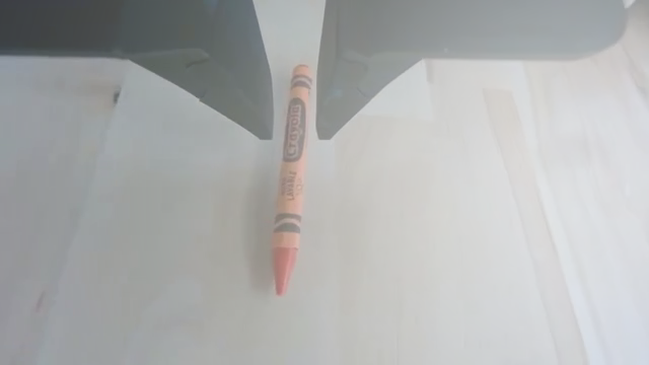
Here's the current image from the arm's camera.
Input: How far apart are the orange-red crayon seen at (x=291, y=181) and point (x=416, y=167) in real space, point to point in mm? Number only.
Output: 53
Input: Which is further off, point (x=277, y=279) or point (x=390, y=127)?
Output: point (x=390, y=127)
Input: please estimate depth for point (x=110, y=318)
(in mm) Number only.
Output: 98
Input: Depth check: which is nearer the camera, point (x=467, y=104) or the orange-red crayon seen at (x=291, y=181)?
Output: orange-red crayon seen at (x=291, y=181)
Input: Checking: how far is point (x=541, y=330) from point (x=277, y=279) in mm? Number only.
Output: 95
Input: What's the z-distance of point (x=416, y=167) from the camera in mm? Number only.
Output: 136
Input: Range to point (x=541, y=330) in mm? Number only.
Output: 115
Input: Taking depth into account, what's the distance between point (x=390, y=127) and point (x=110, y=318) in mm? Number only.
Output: 123
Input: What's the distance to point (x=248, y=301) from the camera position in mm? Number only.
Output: 106
